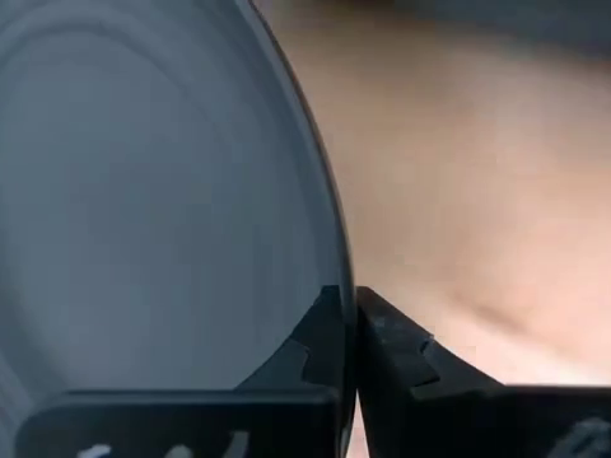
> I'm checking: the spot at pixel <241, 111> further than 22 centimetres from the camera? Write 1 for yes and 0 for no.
0
